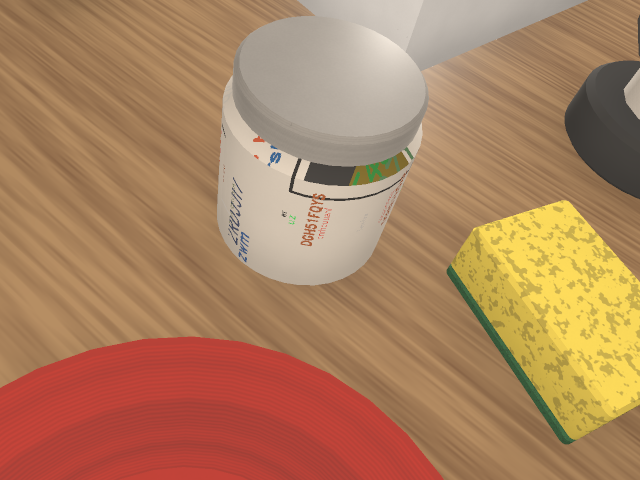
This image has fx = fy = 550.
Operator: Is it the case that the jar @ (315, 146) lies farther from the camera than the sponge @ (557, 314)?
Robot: No
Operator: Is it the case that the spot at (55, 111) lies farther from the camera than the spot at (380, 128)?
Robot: Yes
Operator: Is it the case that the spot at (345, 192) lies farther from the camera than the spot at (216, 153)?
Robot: No
